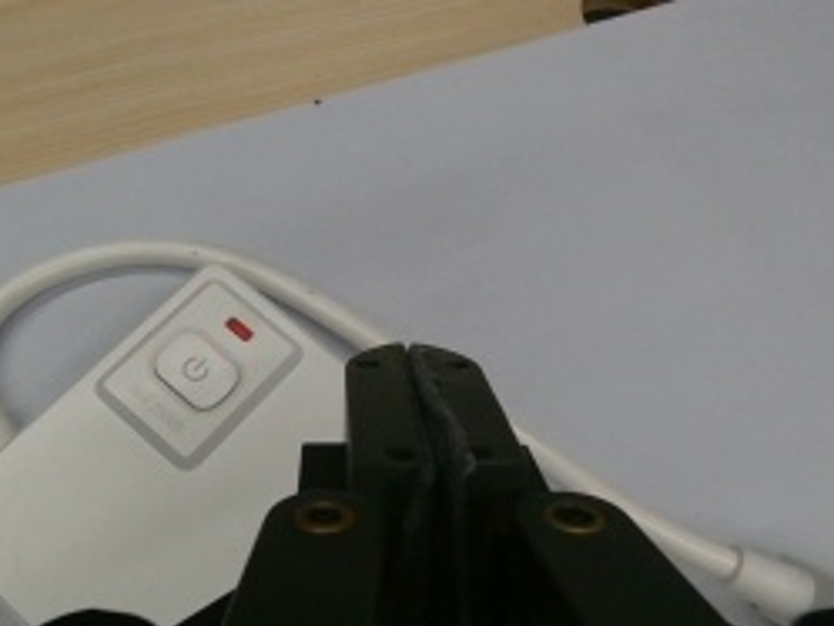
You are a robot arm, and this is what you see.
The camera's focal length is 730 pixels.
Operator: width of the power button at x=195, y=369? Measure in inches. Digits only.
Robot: 0.7
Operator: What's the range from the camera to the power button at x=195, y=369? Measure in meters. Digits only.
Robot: 0.159
